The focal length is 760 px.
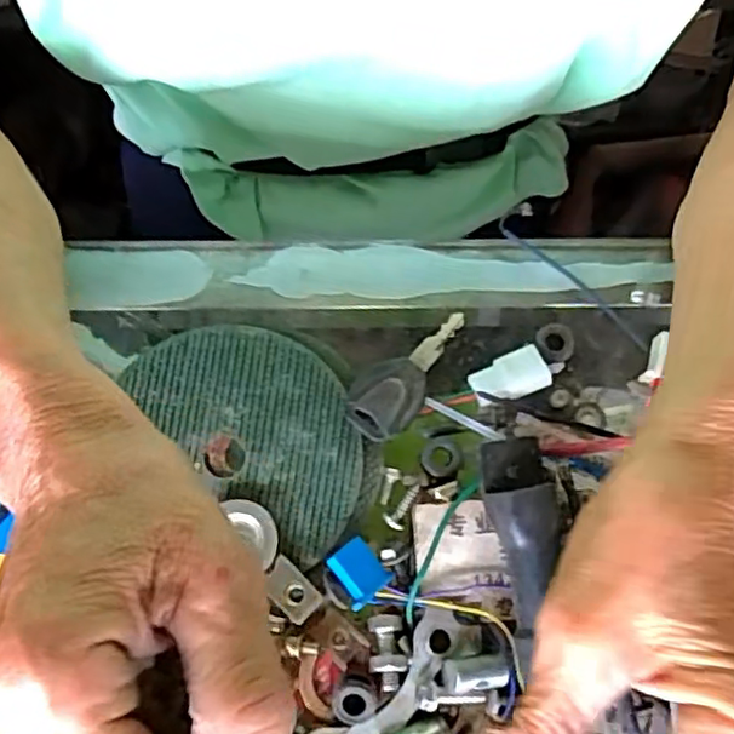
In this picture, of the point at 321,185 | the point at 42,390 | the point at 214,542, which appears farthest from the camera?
the point at 321,185

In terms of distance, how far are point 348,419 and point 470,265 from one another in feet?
0.285

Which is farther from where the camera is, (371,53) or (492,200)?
(492,200)

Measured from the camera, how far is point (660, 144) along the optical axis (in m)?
1.216

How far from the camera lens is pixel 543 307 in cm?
32.0

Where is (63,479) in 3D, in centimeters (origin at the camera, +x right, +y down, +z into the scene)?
(-7.9, 2.9, 19.8)

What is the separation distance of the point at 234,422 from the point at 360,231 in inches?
7.34

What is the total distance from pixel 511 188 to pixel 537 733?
0.337 metres

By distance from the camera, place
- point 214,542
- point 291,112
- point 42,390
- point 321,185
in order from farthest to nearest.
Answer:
point 321,185 → point 291,112 → point 42,390 → point 214,542

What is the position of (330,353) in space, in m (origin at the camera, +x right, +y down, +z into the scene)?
(-0.015, -0.006, 0.306)

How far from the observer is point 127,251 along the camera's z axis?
0.323 m

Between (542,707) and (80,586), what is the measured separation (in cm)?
12.3

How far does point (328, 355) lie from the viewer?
30.6 cm

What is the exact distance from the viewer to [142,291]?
1.047 ft

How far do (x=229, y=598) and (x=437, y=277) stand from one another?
0.185 metres

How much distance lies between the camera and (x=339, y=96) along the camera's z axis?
0.352 m

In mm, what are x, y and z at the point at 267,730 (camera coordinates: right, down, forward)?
(-21, 77, 161)

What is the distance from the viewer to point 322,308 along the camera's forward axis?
31.6 cm

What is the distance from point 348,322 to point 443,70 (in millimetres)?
117

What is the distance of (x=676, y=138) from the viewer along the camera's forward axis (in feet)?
3.952

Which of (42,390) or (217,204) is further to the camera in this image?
(217,204)

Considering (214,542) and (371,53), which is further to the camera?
(371,53)

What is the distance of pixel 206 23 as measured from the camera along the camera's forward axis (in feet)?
0.982
